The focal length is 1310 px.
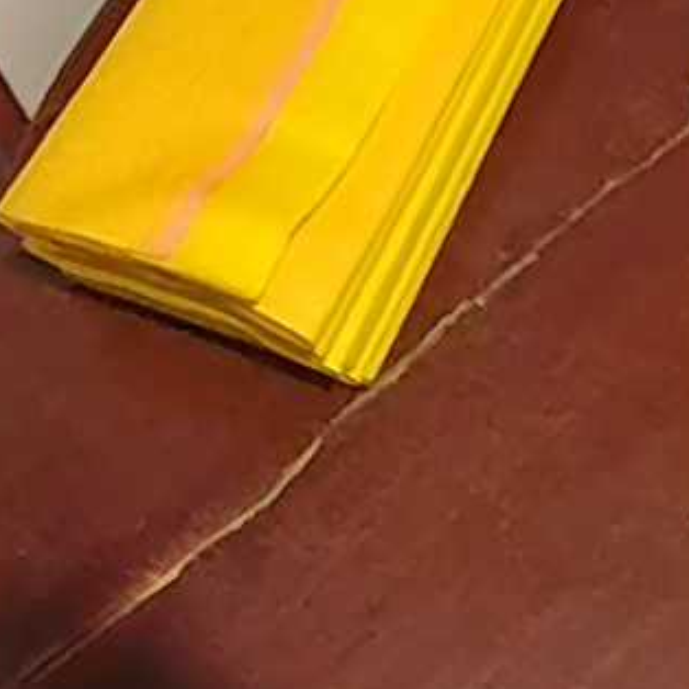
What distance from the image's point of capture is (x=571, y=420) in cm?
42.5

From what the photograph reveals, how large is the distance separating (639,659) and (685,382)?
92 mm

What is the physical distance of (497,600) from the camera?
406mm

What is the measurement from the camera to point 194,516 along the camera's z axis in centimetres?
42.9

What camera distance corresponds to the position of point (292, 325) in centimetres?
40.3

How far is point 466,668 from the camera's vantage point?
1.309ft

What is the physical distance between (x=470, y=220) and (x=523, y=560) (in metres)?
0.13

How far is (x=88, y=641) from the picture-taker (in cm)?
41.8

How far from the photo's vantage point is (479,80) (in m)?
0.46

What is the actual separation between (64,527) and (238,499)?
0.06 metres

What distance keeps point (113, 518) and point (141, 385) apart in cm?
4.5

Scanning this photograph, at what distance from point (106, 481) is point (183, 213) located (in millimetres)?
95

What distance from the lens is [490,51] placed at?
0.45 meters

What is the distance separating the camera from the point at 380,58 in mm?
428

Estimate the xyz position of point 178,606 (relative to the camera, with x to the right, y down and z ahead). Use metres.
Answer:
(-0.051, 0.081, 0.420)

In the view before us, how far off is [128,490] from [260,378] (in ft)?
0.18

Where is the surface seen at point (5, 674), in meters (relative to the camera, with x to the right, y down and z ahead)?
(-0.102, 0.100, 0.416)

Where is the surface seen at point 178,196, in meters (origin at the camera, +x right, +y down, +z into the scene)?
(-0.050, -0.045, 0.401)
